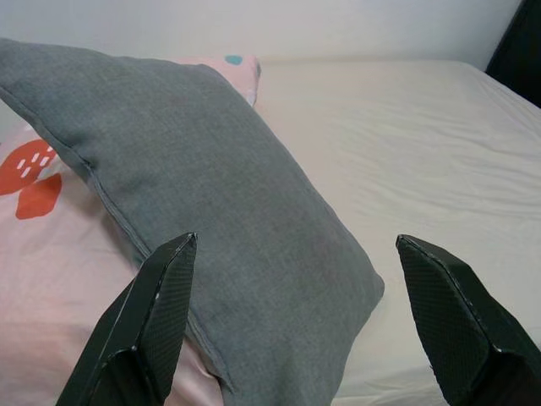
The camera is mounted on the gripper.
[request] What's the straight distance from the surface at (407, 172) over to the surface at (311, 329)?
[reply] 47.8 centimeters
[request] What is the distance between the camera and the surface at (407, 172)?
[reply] 66.1 centimeters
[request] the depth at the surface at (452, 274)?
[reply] 8.4 centimeters
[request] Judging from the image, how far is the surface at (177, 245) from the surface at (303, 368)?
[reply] 20.2 centimeters
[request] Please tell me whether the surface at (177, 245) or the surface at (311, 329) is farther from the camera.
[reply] the surface at (311, 329)
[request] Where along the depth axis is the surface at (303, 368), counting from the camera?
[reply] 25.9 centimeters
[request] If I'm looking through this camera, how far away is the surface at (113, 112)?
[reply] 25.8 centimeters
